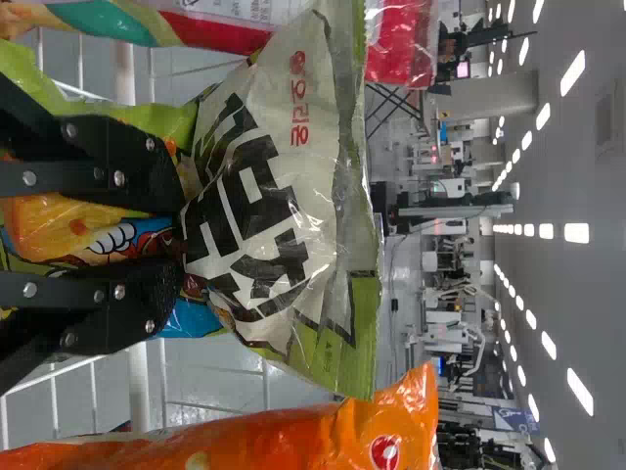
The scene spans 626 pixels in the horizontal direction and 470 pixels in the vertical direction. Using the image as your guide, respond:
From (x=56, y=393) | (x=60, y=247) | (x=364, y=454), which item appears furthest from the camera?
(x=56, y=393)

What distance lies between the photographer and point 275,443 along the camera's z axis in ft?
0.544

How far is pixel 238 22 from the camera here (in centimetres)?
17.9

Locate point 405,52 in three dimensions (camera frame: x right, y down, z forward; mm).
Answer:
(45, -92, 196)

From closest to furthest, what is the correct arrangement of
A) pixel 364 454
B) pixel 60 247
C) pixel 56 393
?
1. pixel 60 247
2. pixel 364 454
3. pixel 56 393

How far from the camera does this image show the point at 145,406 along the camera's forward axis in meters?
0.256

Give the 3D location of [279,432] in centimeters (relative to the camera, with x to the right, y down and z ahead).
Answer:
(-1.7, 8.8, 16.8)

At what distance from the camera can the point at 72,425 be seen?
0.220m

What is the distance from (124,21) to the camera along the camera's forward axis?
185 mm

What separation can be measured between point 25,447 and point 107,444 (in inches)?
1.70

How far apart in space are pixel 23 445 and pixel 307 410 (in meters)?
0.149

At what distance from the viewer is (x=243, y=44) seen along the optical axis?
18.7 cm

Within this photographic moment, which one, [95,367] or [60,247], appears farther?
[95,367]

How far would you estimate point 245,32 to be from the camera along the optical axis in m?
0.182

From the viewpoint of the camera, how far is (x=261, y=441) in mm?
168

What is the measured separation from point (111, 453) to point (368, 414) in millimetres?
125

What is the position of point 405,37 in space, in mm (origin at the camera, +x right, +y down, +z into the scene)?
(44, -98, 192)

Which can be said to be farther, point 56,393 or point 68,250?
point 56,393

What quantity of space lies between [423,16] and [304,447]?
8.29 inches

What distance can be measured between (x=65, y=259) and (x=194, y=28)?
12.2 cm

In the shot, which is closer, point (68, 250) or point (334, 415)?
point (68, 250)

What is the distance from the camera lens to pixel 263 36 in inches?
7.22

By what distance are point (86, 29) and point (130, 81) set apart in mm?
67
